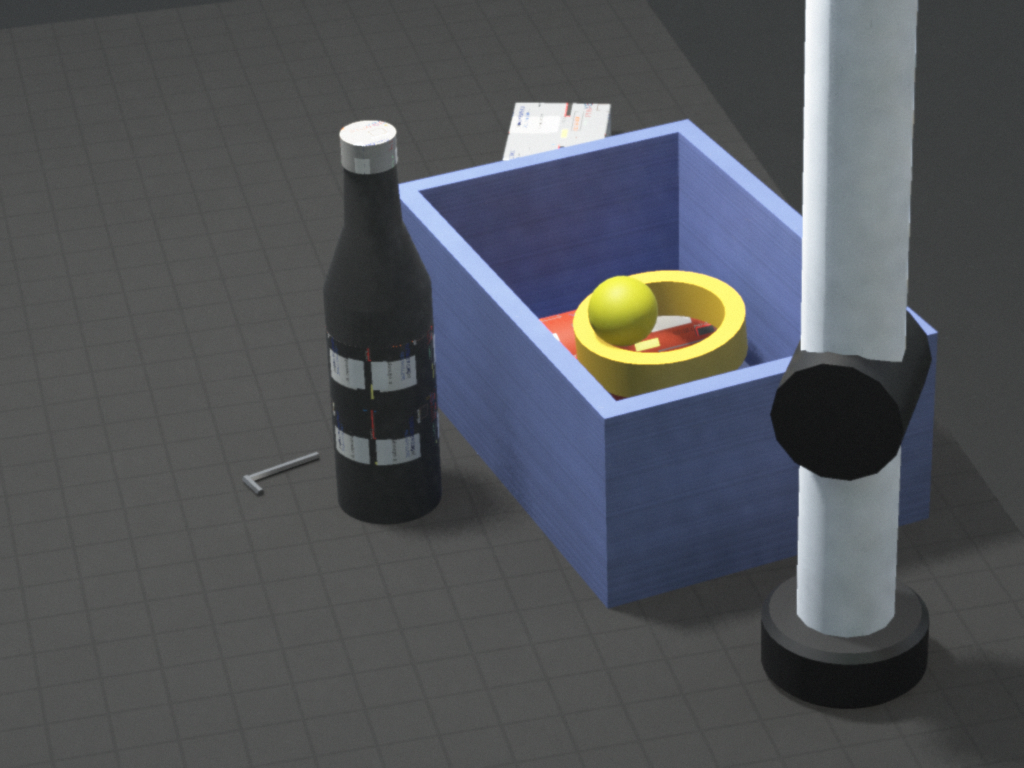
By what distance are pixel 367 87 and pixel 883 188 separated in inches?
33.71

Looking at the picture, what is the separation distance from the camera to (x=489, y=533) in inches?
67.28

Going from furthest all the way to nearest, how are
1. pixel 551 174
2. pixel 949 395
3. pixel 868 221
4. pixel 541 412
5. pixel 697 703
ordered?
pixel 949 395, pixel 551 174, pixel 541 412, pixel 697 703, pixel 868 221

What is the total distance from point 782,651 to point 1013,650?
0.433 feet

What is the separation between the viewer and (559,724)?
61.19 inches

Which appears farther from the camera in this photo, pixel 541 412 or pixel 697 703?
pixel 541 412

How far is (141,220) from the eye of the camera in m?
2.053

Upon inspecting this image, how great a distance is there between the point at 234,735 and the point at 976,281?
1.958 meters

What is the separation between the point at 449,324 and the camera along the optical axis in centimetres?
177.5

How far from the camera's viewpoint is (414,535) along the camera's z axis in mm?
1710

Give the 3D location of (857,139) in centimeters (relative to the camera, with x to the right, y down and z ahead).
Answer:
(16.0, -11.3, 141.0)

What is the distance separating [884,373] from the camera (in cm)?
146.6

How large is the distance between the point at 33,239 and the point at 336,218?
0.203 metres

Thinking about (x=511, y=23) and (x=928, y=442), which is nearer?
(x=928, y=442)

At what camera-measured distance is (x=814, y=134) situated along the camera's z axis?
1.422m

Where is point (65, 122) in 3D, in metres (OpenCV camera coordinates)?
(-0.322, -0.188, 2.189)

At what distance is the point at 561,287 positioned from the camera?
74.37 inches

